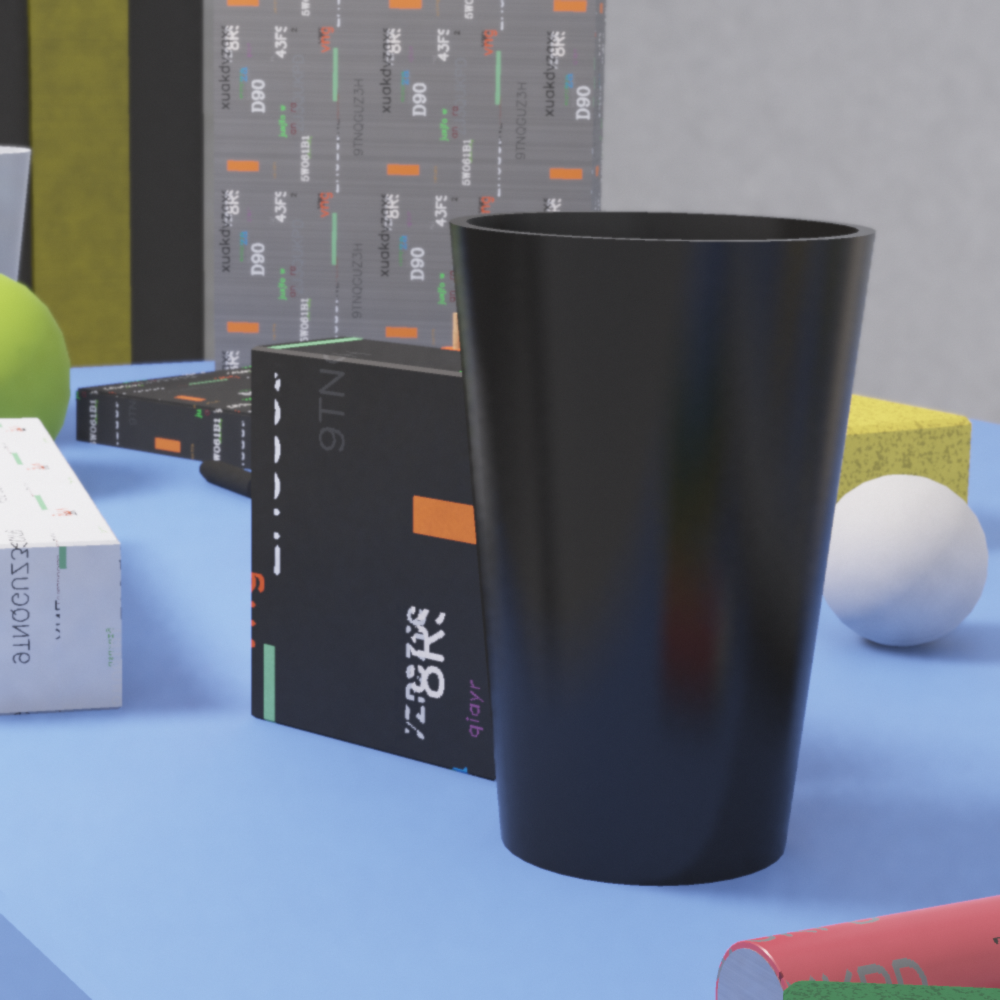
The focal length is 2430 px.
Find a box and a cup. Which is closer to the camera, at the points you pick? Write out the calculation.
Box: at (367, 551), depth ≈ 50.4 cm
Cup: at (653, 521), depth ≈ 41.2 cm
Depths: 41.2 < 50.4
Answer: cup
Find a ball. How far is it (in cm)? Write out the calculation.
Location: (904, 560)
Edges: (896, 645), (920, 477)
Apparent size = √((920 − 896)² + (645 − 477)²) = 170 px
Real size ≈ 4.2 cm
Distance = focal length × real size / apparent size = 2430 × 4.2 / 170 = 60.0 cm
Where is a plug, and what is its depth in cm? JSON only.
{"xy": [227, 477], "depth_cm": 80.0}
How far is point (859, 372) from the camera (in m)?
3.427
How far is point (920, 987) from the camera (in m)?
0.310
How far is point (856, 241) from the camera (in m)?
0.417
